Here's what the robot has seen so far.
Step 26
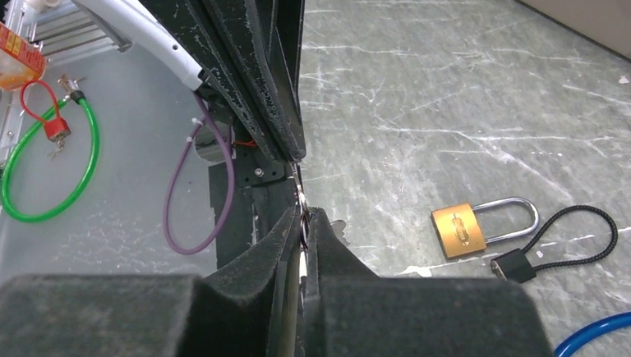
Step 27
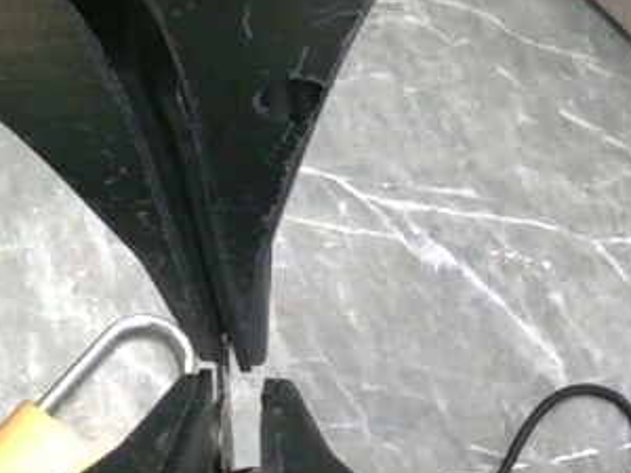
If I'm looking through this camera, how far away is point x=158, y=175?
12 cm
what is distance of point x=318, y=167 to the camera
48 cm
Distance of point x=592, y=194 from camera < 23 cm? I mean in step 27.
no
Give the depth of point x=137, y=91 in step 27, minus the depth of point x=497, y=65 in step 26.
-39 cm
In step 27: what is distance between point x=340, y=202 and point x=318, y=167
2 cm
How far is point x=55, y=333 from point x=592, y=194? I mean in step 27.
30 cm
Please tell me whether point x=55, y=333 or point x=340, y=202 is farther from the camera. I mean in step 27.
point x=340, y=202
